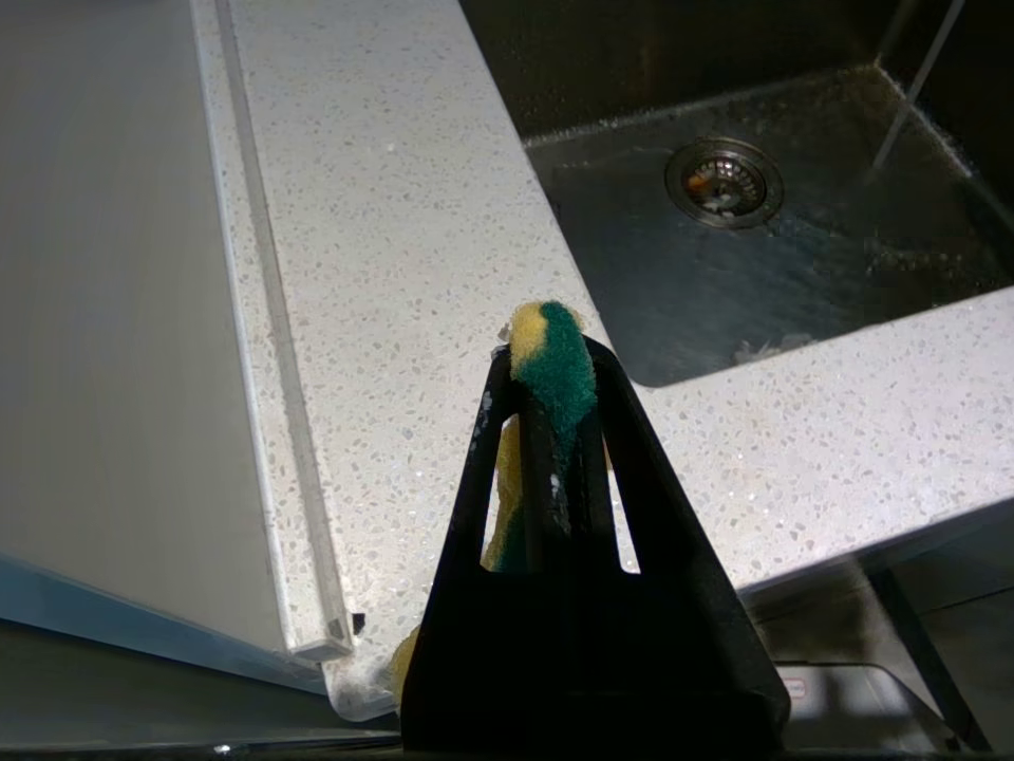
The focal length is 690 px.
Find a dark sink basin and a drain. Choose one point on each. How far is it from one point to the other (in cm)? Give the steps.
Dark sink basin: pixel (706, 109), depth ~ 73.2 cm
Drain: pixel (725, 183), depth ~ 69.8 cm
Offset across the image ~ 9.0 cm
Depth offset = 73.2 - 69.8 = 3.4 cm
Distance = sqrt(offset across the image**2 + depth offset**2) = sqrt(9.0**2 + 3.4**2) = 9.6 cm
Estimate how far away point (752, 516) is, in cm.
30.6
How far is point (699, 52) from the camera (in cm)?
68.1
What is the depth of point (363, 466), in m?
0.322
